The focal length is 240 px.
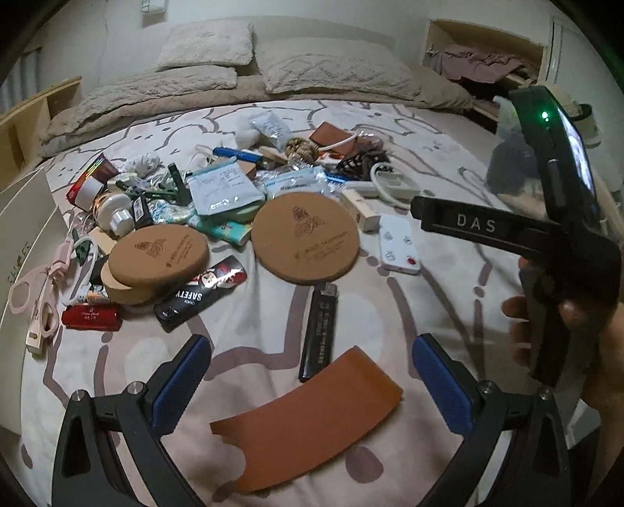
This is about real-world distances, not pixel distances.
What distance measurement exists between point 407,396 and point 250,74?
1092 mm

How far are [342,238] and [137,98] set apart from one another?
853 mm

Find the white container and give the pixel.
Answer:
(23, 218)

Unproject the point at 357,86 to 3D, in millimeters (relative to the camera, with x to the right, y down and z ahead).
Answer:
(182, -686, 706)

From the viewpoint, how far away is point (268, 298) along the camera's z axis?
0.589 feet

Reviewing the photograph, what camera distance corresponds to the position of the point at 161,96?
20.83 inches

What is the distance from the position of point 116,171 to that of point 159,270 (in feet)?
0.866

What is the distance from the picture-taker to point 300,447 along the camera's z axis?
0.100 metres

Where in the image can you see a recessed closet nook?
[484, 62]

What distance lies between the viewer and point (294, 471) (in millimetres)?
91

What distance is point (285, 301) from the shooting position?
0.590 ft

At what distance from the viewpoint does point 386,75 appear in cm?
70.3

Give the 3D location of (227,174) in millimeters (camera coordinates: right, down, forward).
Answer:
(-94, -106, 248)

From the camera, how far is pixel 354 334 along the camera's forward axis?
0.544 feet

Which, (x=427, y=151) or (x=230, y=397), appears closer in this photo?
(x=230, y=397)

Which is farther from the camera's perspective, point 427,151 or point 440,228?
point 427,151

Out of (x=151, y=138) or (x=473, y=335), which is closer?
(x=473, y=335)

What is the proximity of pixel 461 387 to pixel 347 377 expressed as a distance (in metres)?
0.076

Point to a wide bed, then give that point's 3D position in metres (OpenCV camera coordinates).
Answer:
(390, 296), at (0.067, 0.024, 0.190)

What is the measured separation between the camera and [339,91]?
701 mm
